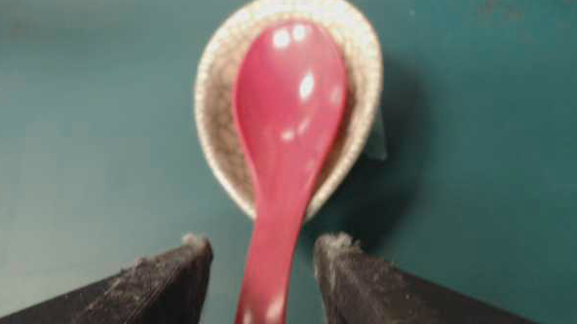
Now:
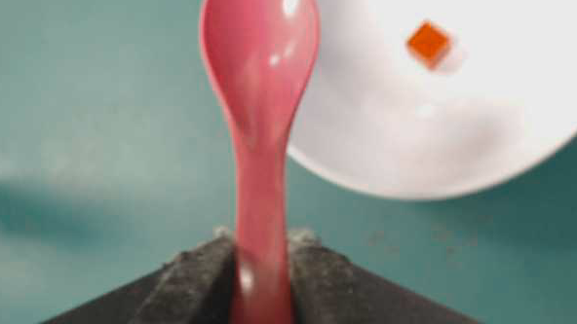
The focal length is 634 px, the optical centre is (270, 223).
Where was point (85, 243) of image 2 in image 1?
[96, 40]
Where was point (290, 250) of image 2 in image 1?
moved
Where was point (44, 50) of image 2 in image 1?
out of view
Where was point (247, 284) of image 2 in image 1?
moved
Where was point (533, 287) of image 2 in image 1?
out of view
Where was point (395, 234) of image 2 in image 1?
out of view
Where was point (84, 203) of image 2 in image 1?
[102, 0]
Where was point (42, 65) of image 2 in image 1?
out of view
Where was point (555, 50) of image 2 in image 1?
out of view
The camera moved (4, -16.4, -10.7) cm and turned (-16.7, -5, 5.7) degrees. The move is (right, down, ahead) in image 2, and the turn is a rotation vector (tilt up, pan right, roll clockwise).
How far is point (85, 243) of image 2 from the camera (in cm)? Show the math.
In image 1: (96, 40)
Lens distortion: small
With the camera's turn undone = (96, 40) rotated by (16.7, 5, -5.7) degrees = (106, -159)
Parallax in y = -159 - 243 = -402 px
Pixels from centre = -159 - 223 = -382 px
Depth = (focal length * move down - pixels from centre * move ahead) / parallax = (634 * (-16.4) - (-382) * (-10.7)) / (-402) = (-10397.6 - 4087.4) / (-402) = -14485 / (-402) = 36.0 cm
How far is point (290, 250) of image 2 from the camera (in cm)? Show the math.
In image 1: it moved, so can't triangulate
Estimated depth: about 14.9 cm
